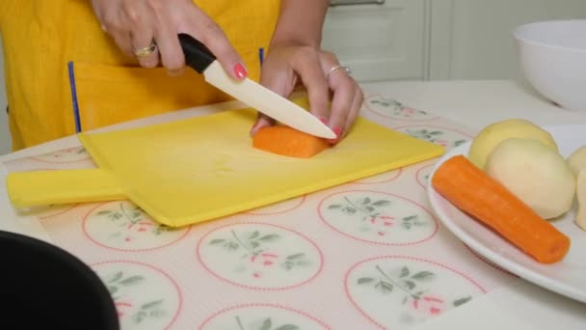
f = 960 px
distance camera to the peeled potato at (534, 175) = 779 mm
distance camera to the peeled carrot at (499, 209) = 767 mm
distance camera to the yellow cutting board at (211, 167) = 933 mm
